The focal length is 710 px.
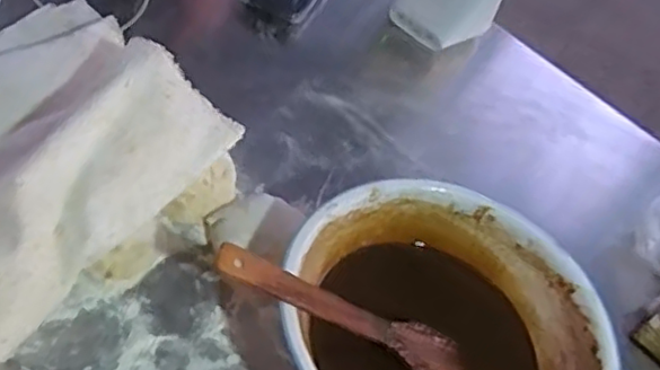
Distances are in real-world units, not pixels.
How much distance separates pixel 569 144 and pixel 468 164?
0.375 ft

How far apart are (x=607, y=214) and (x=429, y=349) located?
285 millimetres

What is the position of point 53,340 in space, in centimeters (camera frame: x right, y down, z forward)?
(-22.8, 12.9, 55.1)

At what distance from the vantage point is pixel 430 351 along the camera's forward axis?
0.597 m

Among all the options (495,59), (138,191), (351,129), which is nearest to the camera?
(138,191)

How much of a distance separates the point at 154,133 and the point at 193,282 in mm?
136

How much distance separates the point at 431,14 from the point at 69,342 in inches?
20.47

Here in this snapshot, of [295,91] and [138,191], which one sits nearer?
[138,191]

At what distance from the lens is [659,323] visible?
68.3 centimetres

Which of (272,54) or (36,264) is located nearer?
(36,264)

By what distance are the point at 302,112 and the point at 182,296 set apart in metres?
0.256

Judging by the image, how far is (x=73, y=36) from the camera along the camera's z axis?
706 millimetres

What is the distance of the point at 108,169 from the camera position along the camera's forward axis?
22.27 inches

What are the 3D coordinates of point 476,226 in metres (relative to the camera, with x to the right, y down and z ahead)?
(0.122, 0.036, 0.652)

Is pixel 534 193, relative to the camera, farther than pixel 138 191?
Yes

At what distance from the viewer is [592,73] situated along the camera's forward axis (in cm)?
244.0

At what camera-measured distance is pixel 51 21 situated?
0.722 metres

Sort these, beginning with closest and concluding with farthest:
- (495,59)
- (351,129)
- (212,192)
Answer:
(212,192) → (351,129) → (495,59)

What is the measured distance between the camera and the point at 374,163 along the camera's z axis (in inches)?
29.03

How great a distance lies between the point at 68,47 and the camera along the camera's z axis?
69.2 cm

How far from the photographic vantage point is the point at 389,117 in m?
0.787

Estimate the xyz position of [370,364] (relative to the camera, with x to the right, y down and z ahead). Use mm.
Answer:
(33, 162, 655)

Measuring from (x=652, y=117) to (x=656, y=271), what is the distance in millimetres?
1717
